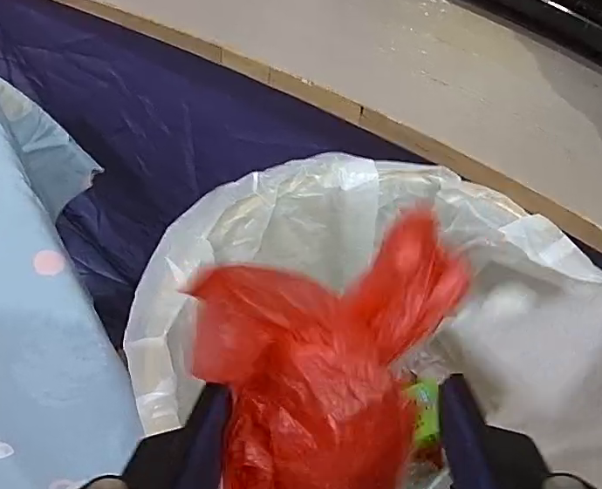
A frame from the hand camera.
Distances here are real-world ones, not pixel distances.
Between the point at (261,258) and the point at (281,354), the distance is 7.0 in.
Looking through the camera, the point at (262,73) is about 13.9 in away.
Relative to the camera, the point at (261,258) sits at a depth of 11.9 in.
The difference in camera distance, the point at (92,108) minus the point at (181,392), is 17.1 in.
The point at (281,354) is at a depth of 4.9 in.
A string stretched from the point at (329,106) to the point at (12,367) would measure 9.6 in.
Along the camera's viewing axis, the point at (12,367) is 9.3 in out.
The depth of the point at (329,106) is 13.4 in.
